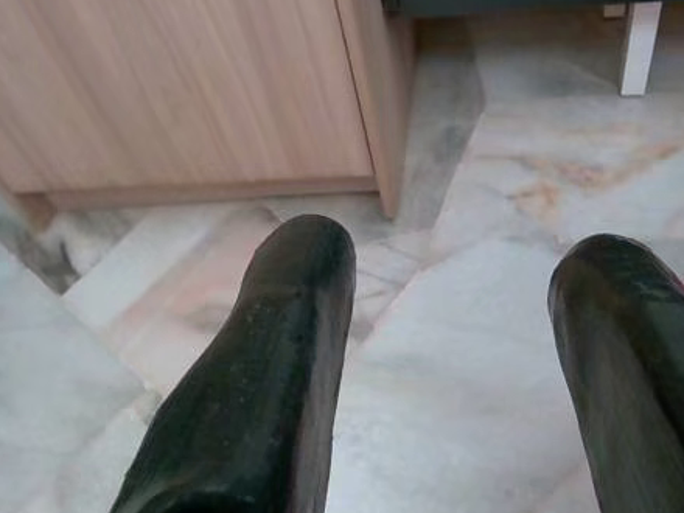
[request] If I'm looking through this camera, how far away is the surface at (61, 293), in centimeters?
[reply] Approximately 96.5 cm
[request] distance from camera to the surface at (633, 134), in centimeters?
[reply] Approximately 94.8 cm
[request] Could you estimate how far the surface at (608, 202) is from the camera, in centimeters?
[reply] Approximately 87.1 cm
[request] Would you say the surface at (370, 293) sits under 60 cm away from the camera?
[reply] No
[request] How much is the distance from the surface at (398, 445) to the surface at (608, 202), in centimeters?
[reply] Approximately 46.1 cm
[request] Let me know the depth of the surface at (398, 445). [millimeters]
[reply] Approximately 707 mm
